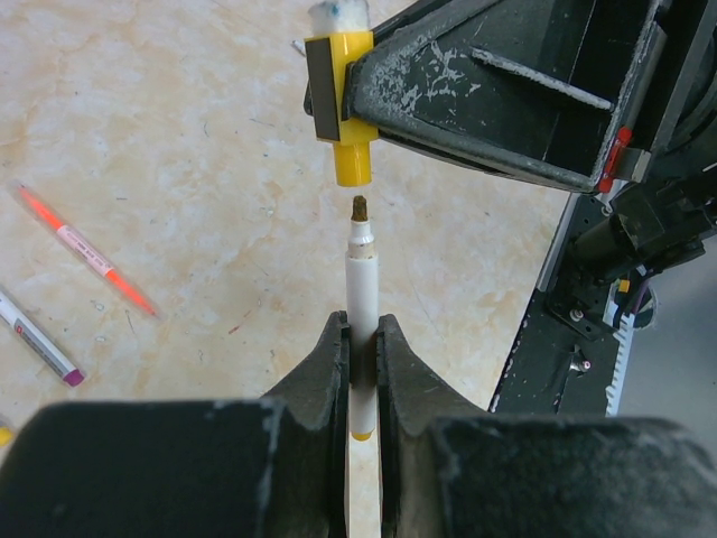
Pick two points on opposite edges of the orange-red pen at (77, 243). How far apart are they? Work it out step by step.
Real span: about 14.1 cm
Edges: (18, 187), (153, 315)
Span in the image = sqrt((153 - 18)^2 + (315 - 187)^2) = 186 px
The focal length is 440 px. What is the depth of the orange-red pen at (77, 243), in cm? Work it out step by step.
Depth = focal length * real span / span in the image = 440 * 14.1 / 186 = 33.4 cm
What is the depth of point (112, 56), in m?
0.401
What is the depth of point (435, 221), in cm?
46.1
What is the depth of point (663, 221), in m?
0.394
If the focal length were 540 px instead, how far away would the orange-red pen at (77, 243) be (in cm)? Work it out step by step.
Depth = focal length * real span / span in the image = 540 * 14.1 / 186 = 40.9 cm
